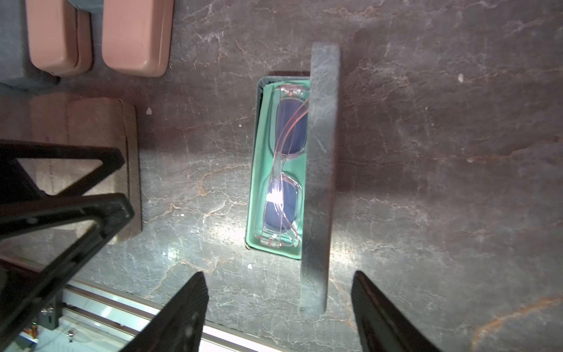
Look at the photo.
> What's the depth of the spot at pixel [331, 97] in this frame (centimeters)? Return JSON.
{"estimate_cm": 11.5}
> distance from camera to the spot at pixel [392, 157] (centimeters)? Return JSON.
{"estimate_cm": 18.3}
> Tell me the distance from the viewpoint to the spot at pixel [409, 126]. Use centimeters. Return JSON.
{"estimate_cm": 17.8}
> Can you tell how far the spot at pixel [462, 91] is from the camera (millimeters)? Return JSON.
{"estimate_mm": 166}
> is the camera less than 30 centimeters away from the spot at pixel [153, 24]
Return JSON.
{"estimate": true}
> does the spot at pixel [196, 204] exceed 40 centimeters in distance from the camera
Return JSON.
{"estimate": false}
